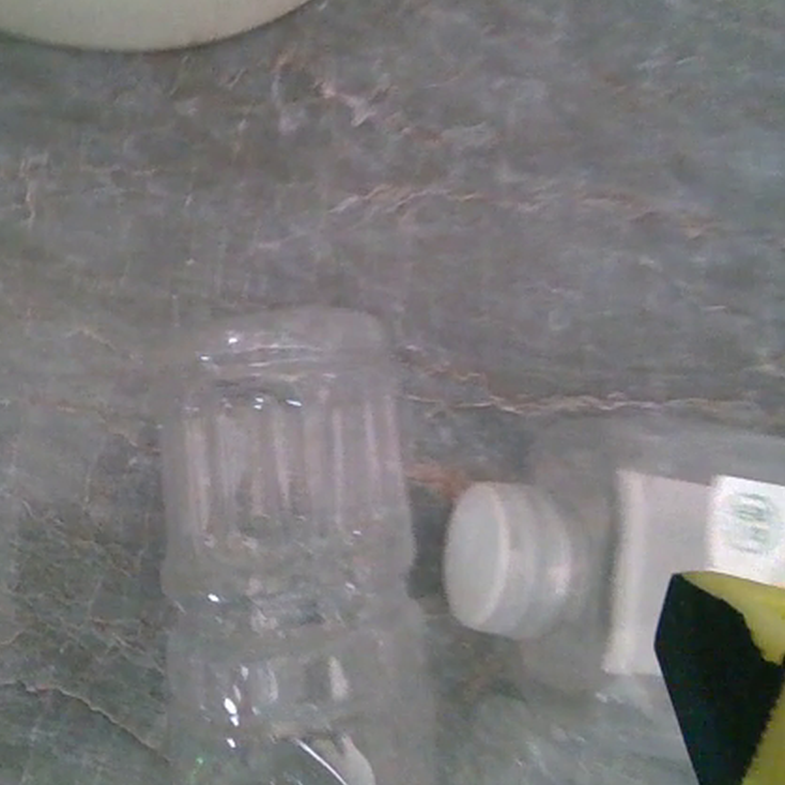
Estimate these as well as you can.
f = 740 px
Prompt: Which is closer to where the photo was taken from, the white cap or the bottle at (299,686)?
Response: The bottle

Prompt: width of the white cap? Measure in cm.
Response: Approx. 3.4 cm

